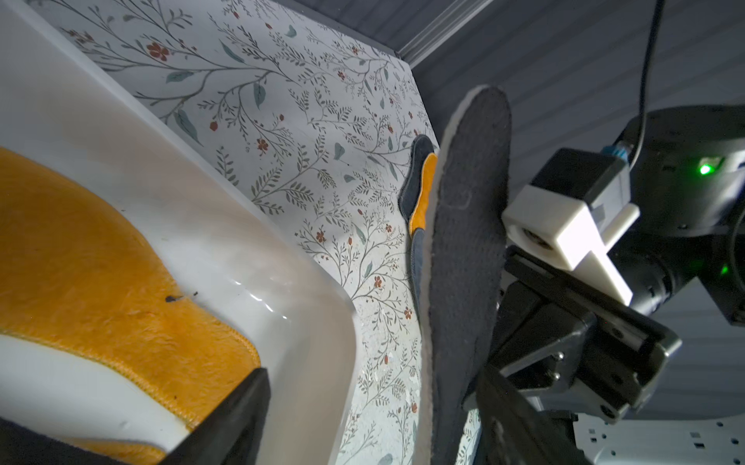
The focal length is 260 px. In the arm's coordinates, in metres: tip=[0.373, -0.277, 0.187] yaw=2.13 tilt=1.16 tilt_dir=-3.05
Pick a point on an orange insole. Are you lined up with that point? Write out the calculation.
Orange insole: pixel (100, 282)
Where the gripper would land, going straight down: (220, 380)
Error right in the picture ≈ -0.082 m
Error up in the picture ≈ 0.049 m
Picture right, in the arm's axes = (cos(yaw), sin(yaw)) = (cos(2.13), sin(2.13)) = (-0.531, 0.848)
Picture up, in the arm's axes = (-sin(yaw), cos(yaw)) = (-0.848, -0.531)
Move = error right × picture right + error up × picture up = -0.082 × (-0.531, 0.848) + 0.049 × (-0.848, -0.531) = (0.002, -0.096) m
Target = tip + move = (0.373, -0.277) + (0.002, -0.096) = (0.375, -0.373) m
Distance to move = √(0.002² + (-0.096)²) = 0.096 m
Lined up (within 0.02 m)? 0.096 ≥ 0.02, so no
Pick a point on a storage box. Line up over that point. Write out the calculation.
Storage box: pixel (306, 282)
Where the gripper would land, going straight down: (220, 380)
Error right in the picture ≈ 0.036 m
Error up in the picture ≈ 0.066 m
Picture right, in the arm's axes = (cos(yaw), sin(yaw)) = (cos(2.13), sin(2.13)) = (-0.531, 0.848)
Picture up, in the arm's axes = (-sin(yaw), cos(yaw)) = (-0.848, -0.531)
Move = error right × picture right + error up × picture up = 0.036 × (-0.531, 0.848) + 0.066 × (-0.848, -0.531) = (-0.075, -0.005) m
Target = tip + move = (0.373, -0.277) + (-0.075, -0.005) = (0.298, -0.282) m
Distance to move = √((-0.075)² + (-0.005)²) = 0.075 m
Lined up before the move (within 0.02 m)? 0.075 ≥ 0.02, so no
